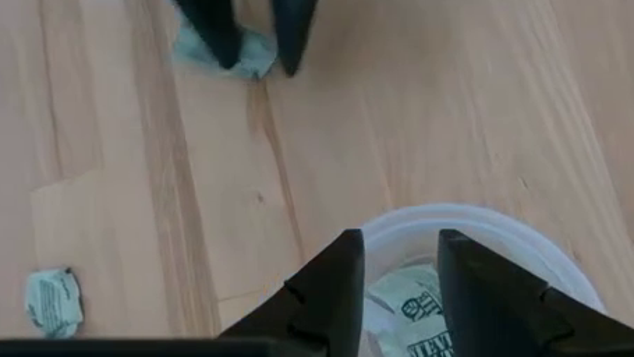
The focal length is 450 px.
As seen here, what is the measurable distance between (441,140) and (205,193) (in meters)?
0.12

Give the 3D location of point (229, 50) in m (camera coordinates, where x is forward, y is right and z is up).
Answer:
(0.217, -0.041, 0.060)

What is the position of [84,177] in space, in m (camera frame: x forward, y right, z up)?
(0.244, -0.120, 0.000)

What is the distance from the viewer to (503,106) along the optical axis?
7.70 inches

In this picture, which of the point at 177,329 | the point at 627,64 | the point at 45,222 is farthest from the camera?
the point at 45,222

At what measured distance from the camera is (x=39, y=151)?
25.3cm

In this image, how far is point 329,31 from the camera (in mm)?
220

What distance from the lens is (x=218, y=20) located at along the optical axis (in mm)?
208

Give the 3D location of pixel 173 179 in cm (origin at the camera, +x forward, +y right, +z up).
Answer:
(23.1, -7.1, 0.0)

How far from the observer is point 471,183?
0.20 metres

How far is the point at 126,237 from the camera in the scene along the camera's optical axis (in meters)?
0.23

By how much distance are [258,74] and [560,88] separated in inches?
5.57

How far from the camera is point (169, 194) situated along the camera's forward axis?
0.759ft

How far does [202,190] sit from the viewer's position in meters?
0.23

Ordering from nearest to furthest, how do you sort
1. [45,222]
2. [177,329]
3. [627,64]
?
[627,64], [177,329], [45,222]

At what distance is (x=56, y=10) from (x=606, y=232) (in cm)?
30.1

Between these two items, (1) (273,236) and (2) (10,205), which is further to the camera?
(2) (10,205)

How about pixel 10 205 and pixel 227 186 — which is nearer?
pixel 227 186

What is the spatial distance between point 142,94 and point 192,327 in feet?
0.39

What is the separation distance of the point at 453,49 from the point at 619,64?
0.236ft

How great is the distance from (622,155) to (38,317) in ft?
0.93

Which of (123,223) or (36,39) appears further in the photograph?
(36,39)

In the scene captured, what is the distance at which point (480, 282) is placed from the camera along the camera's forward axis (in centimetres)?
7.6
